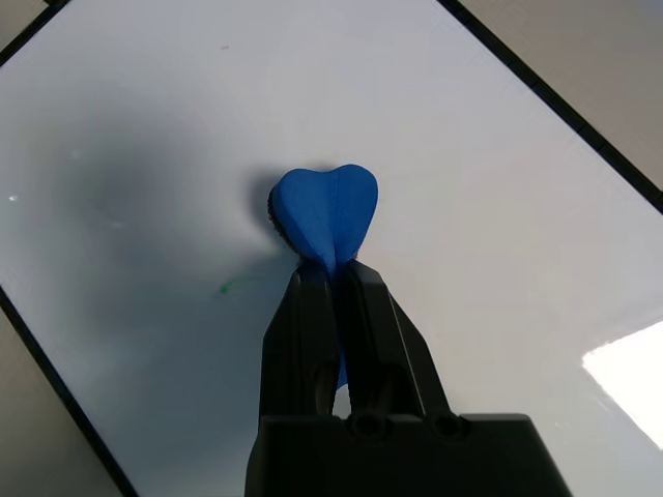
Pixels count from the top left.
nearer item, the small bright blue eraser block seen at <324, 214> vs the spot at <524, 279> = small bright blue eraser block seen at <324, 214>
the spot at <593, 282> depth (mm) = 168
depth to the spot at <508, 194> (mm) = 174
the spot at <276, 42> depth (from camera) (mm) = 189
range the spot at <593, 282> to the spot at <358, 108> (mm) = 124
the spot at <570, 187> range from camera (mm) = 171
